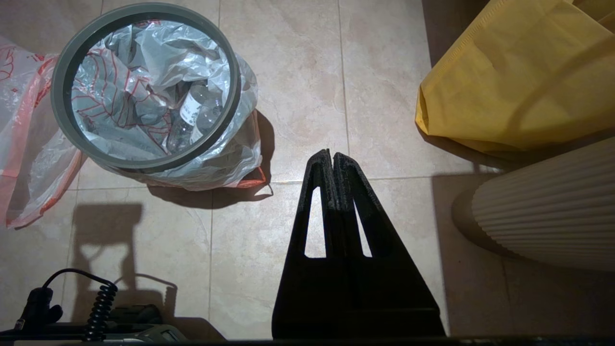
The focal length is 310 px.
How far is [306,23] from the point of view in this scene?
75.8 cm

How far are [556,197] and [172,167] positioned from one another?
1.676ft

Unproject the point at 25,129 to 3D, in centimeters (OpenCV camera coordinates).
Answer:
(-56.1, -9.0, 60.7)

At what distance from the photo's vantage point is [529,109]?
0.48 m

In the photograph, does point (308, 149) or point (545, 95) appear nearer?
point (545, 95)

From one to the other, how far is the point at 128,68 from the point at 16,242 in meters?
0.50

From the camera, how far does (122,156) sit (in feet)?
1.41

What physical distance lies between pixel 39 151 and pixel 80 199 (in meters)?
0.13

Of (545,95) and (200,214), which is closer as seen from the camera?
(545,95)

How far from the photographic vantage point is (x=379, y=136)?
70.6 cm

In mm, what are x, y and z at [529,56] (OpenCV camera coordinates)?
(311, -164, 426)

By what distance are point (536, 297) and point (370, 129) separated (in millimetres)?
492

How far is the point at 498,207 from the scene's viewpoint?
0.51 metres

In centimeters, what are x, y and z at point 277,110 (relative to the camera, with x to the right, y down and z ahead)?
(-7.2, -14.9, 72.3)

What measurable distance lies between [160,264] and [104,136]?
1.044 feet

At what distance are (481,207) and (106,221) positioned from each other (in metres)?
0.77

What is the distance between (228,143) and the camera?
446 mm

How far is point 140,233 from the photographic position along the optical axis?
26.09 inches

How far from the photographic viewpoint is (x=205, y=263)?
0.65 metres

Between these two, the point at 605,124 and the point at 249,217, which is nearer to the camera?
the point at 605,124

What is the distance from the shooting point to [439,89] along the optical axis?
2.001ft
